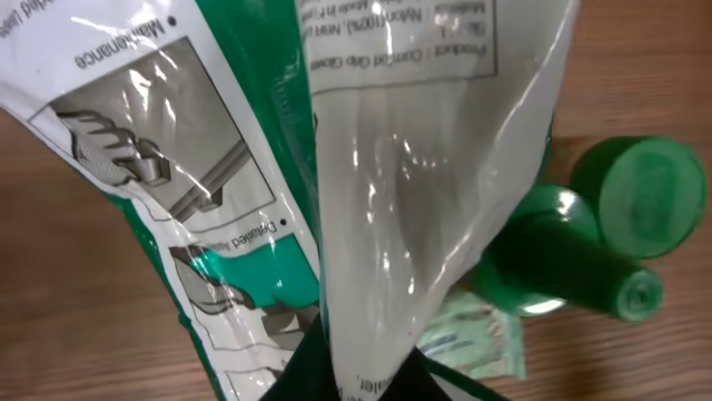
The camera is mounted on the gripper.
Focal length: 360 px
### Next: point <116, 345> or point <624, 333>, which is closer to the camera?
point <116, 345>

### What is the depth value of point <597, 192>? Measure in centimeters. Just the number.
18.5

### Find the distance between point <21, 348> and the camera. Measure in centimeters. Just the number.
23.2

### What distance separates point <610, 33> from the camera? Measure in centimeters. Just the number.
26.1

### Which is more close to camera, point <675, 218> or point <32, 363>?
point <675, 218>

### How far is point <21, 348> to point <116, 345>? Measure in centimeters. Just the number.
5.6

